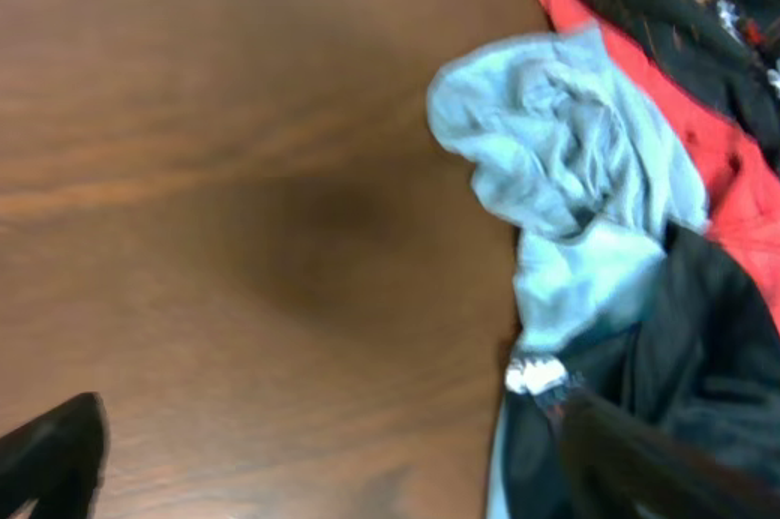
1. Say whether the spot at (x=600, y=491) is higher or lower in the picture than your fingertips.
Lower.
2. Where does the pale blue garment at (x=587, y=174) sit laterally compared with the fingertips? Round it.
Right 15 cm.
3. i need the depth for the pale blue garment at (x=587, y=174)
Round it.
28 cm.
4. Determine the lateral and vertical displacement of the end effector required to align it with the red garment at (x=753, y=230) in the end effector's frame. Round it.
Right 24 cm, down 3 cm.
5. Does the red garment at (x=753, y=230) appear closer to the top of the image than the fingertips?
Yes.
